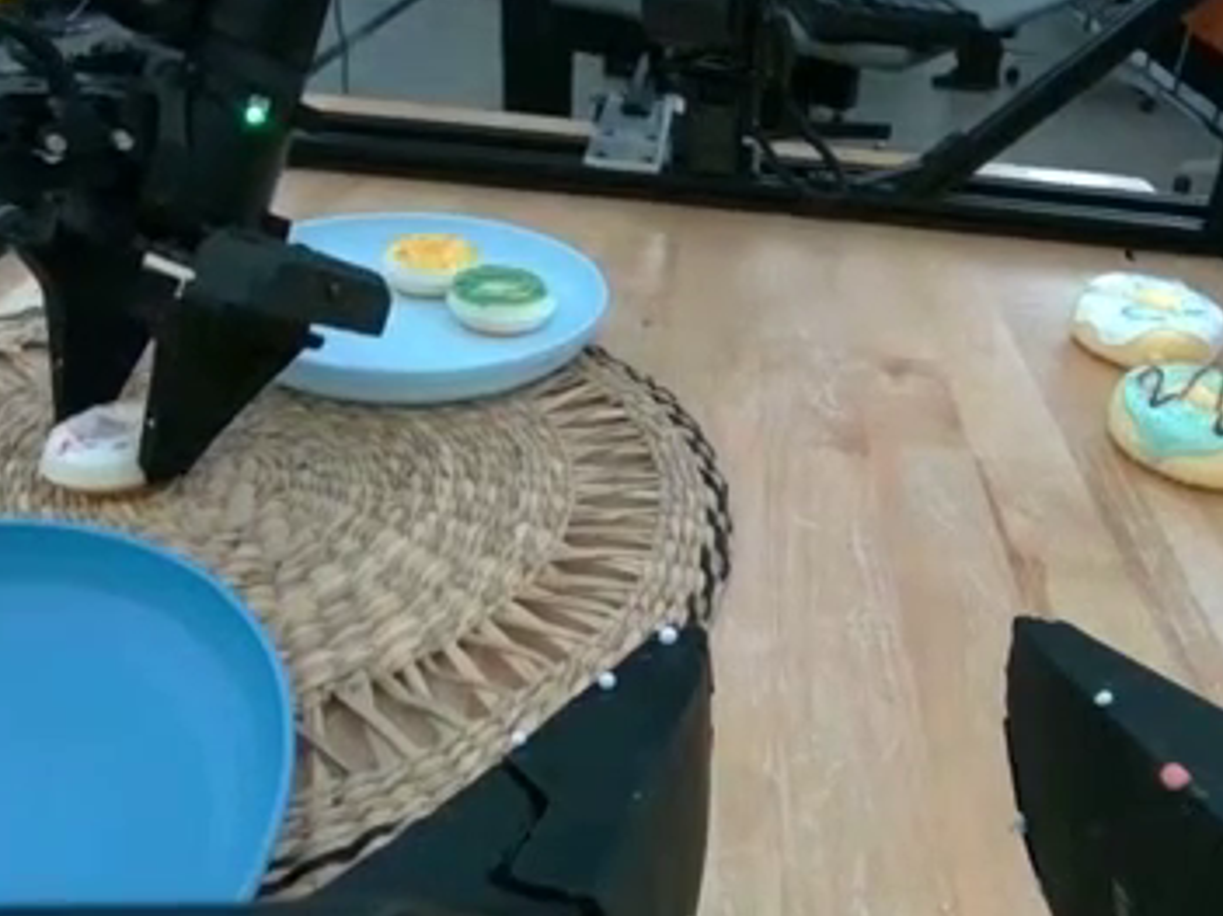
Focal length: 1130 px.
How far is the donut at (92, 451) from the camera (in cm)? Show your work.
Real size ≈ 3.1 cm
Edges: (42, 450), (136, 446)
Apparent size = √((136 - 42)² + (450 - 446)²) = 94 px
Depth = focal length × real size / apparent size = 1130 × 3.1 / 94 = 37.3 cm
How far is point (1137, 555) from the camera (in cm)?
44.3
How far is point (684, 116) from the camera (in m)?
0.741
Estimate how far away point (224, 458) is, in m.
0.428
